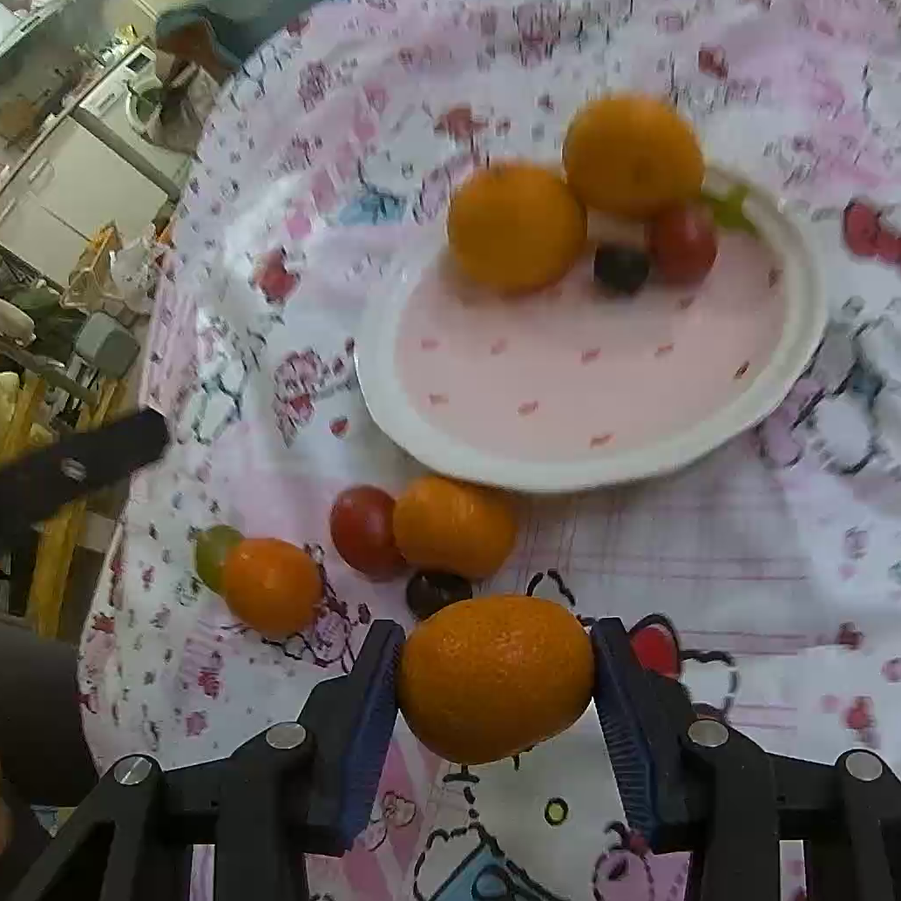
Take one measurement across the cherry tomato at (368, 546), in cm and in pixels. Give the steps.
Actual span ≈ 3.8 cm
Edge pixels: (356, 486), (375, 580)
Span in pixels = √((375 - 356)² + (580 - 486)²) = 96 px
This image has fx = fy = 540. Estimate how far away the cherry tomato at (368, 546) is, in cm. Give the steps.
Distance from the camera = focal length × actual span / span in pixels = 540 × 3.8 / 96 = 21.4 cm
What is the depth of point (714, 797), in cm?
6.1
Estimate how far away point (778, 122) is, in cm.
20.7
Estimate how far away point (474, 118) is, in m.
0.290
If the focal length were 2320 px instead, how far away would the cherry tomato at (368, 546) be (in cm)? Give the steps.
Distance from the camera = focal length × actual span / span in pixels = 2320 × 3.8 / 96 = 91.8 cm
